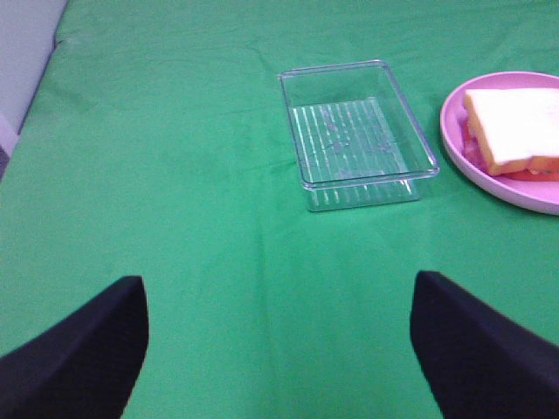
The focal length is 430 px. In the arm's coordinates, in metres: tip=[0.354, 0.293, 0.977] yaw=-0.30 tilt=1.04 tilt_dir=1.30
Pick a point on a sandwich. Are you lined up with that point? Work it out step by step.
Sandwich: at (515, 129)
Going straight down, the gripper lands: below the image
Error right in the image ~ 0.238 m
Error up in the image ~ 0.276 m
Image right, in the arm's axes = (cos(yaw), sin(yaw)) = (cos(-0.30), sin(-0.30)) = (0.955, -0.296)
Image up, in the arm's axes = (-sin(yaw), cos(yaw)) = (0.296, 0.955)
Move = error right * image right + error up * image up = 0.238 * (0.955, -0.296) + 0.276 * (0.296, 0.955) = (0.309, 0.193) m
Target = tip + move = (0.354, 0.293) + (0.309, 0.193) = (0.663, 0.486) m
Length of the move = sqrt(0.309**2 + 0.193**2) = 0.364 m
Lined up (within 0.02 m)? 0.364 >= 0.02, so no
